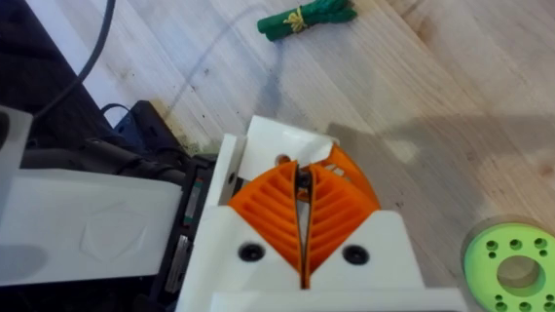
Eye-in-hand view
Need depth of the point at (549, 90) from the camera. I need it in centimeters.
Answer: 29.5 cm
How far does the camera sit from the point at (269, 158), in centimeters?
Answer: 21.2 cm
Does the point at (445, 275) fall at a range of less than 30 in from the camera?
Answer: yes
